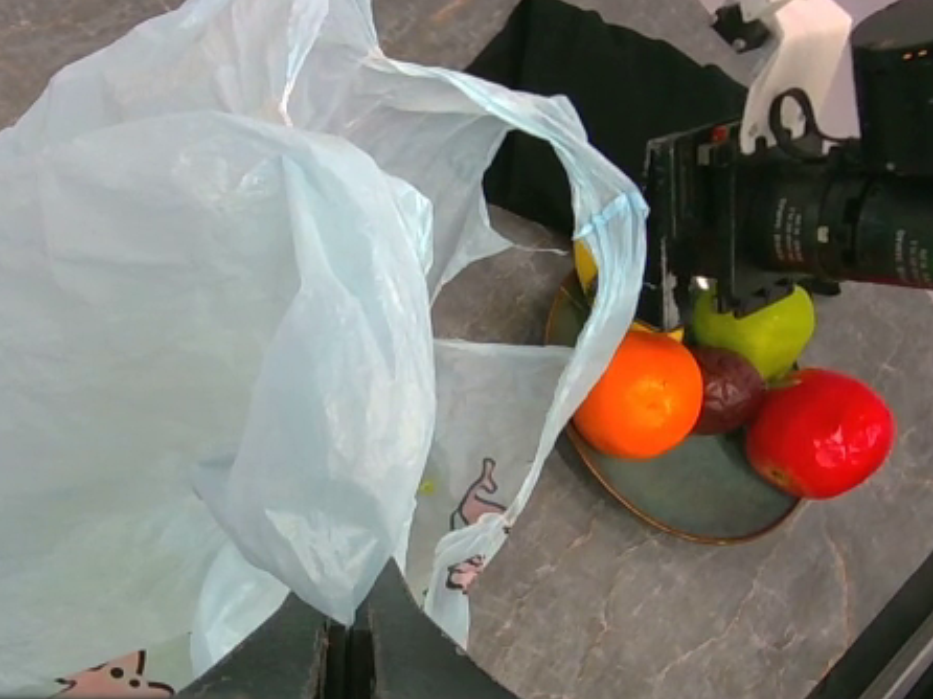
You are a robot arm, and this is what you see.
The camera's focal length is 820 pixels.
Question: Which way, left or right, should you tell someone standing in front of the camera and facing it to turn so the red apple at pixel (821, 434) is straight ahead?
Answer: left

Question: From the middle of the image, which direction, right or left, should a sideways sweep go so that it reaches the border having never met the grey-blue round plate at pixel (699, 490)?
Answer: left

